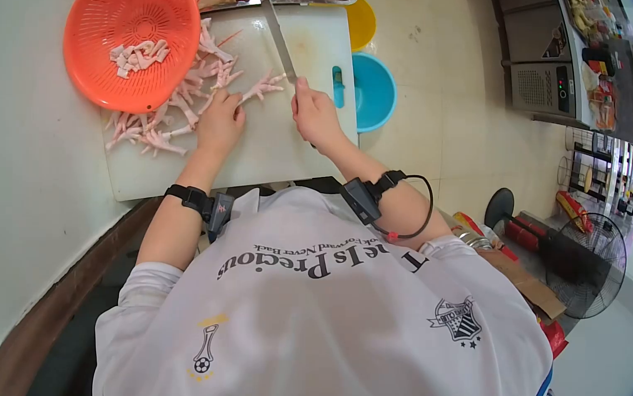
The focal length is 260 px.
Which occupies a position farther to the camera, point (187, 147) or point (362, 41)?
point (362, 41)

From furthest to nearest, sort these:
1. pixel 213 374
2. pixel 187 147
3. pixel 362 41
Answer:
1. pixel 362 41
2. pixel 187 147
3. pixel 213 374

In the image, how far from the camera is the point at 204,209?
396mm

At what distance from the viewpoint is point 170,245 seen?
0.33m

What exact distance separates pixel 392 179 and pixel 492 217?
218.4cm

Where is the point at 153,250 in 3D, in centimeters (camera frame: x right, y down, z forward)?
(-24.1, 7.8, 31.7)

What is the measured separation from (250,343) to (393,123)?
60.61 inches

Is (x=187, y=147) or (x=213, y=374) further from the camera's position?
(x=187, y=147)

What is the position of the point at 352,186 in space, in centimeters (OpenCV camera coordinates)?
(5.4, -1.7, 37.7)

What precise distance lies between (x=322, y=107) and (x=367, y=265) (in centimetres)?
26.5

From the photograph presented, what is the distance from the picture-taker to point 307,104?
0.40 meters

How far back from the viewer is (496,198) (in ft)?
6.47

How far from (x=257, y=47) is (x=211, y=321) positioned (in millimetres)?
511

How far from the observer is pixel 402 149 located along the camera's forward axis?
1.56 m

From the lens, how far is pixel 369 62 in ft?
3.57

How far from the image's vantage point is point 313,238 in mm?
326

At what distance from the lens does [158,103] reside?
38.3 centimetres

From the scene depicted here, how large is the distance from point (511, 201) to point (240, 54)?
8.666 feet

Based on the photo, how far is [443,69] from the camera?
4.683 ft

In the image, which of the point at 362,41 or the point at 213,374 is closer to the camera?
the point at 213,374

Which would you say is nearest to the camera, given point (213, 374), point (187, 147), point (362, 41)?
point (213, 374)

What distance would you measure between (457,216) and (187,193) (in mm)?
1950

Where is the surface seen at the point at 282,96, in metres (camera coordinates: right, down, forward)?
(-0.069, -0.216, 0.509)
